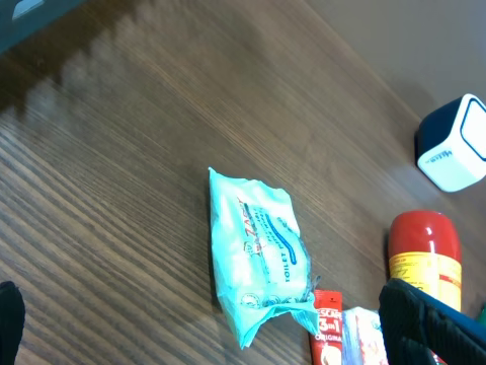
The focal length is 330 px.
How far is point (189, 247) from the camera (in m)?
0.228
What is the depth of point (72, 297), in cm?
17.7
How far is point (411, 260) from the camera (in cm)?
31.2
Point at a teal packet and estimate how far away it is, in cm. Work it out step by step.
Location: (261, 259)
Edges: (212, 260), (304, 246)
Size in the image = √((304 − 212)² + (260 − 246)²) = 93 px
Physical size ≈ 6.4 cm
Distance = focal length × physical size / size in the image = 330 × 6.4 / 93 = 22.7 cm
